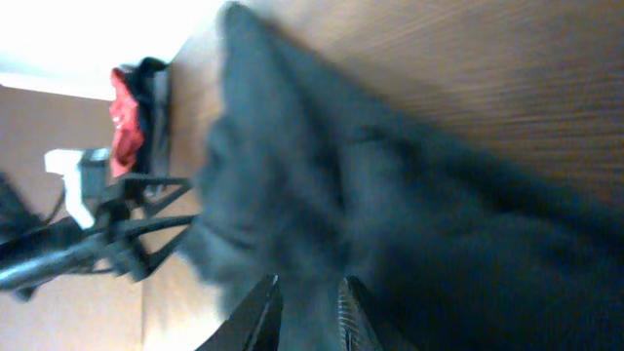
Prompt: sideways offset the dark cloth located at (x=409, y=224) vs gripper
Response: Close to 3.8 cm right.

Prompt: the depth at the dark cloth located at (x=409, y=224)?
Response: Maybe 12.0 cm.

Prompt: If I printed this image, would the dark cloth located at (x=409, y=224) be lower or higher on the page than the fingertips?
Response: The dark cloth located at (x=409, y=224) is higher in the image.

